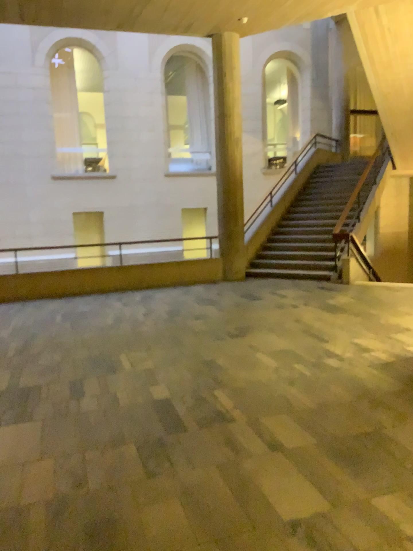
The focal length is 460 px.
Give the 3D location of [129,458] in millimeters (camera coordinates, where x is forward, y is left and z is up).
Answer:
(2846, 473, -1168)

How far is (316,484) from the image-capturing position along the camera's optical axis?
8.25 ft

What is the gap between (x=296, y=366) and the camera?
435cm

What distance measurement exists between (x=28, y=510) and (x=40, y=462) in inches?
18.1

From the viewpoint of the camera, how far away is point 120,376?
421 cm

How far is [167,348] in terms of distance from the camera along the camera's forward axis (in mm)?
4938

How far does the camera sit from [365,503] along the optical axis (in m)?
2.34

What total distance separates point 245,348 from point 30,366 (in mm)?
2174

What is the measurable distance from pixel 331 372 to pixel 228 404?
1.13 m

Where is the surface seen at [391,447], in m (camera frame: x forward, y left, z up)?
(2.85, -1.15, -1.10)

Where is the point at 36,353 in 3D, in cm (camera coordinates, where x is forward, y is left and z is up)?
(484, 178, -88)

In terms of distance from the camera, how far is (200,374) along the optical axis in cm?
420

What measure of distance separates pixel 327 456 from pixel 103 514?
1.33 meters

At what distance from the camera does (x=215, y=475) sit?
8.61 feet

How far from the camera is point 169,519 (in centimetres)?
229

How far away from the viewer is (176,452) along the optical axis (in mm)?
2898
